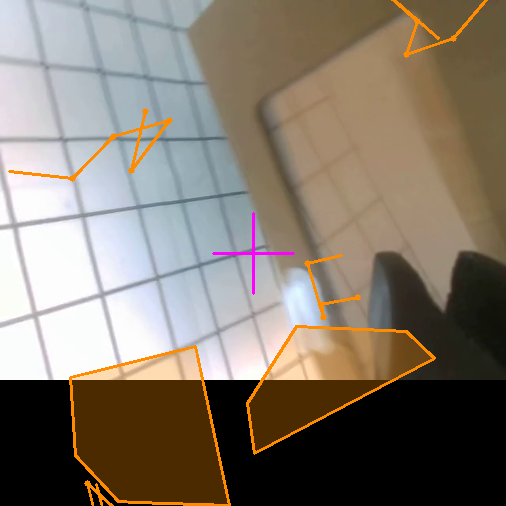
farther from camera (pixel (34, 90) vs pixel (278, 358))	Pixel (278, 358).
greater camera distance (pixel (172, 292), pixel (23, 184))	Pixel (172, 292).
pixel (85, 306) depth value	11.0 inches.
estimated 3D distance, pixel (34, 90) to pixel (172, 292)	6.2 inches.
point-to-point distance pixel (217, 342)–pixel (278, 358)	2.5 inches.
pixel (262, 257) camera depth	15.9 inches.
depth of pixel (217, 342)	13.4 inches.
